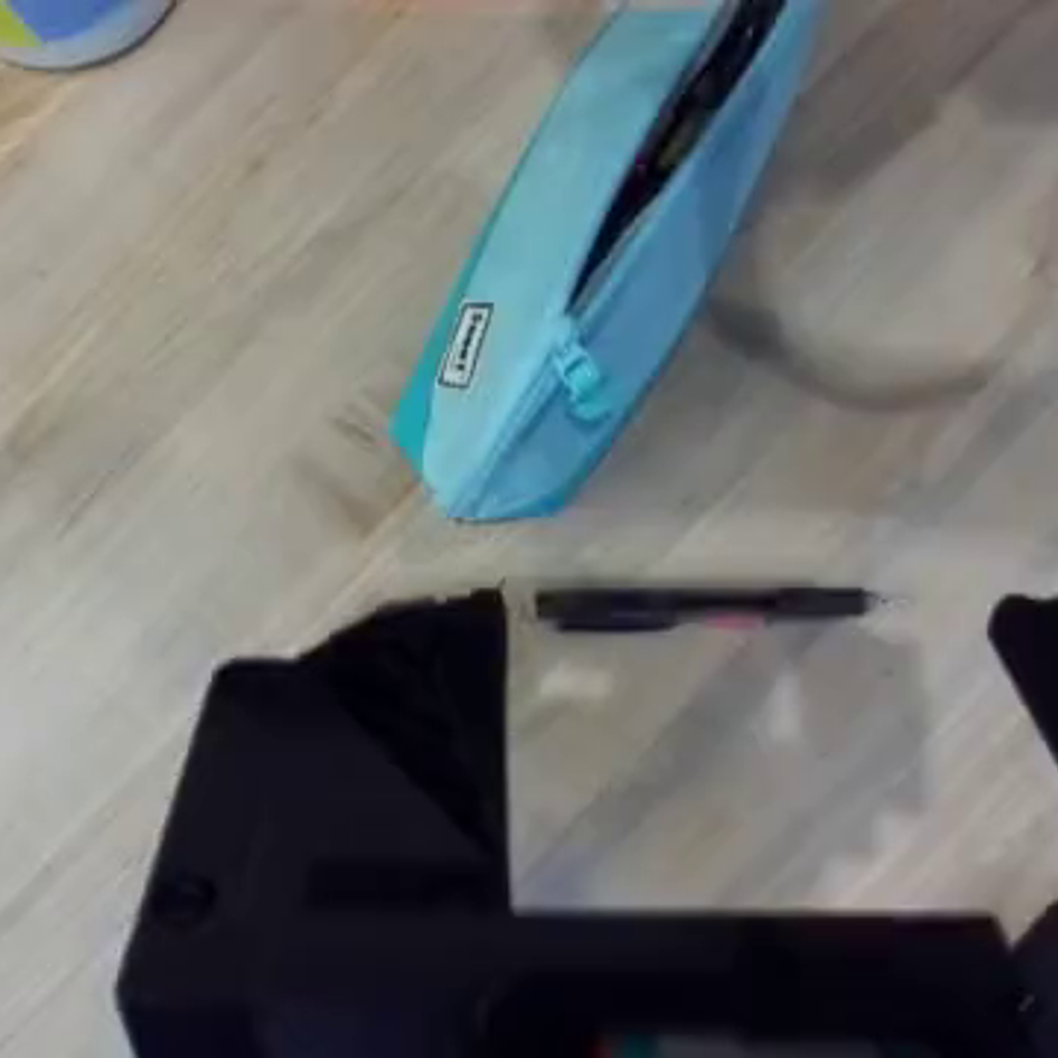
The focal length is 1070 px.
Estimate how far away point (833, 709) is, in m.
0.417
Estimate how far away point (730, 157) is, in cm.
38.1
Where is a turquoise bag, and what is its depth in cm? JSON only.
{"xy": [571, 304], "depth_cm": 35.2}
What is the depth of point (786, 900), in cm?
41.0
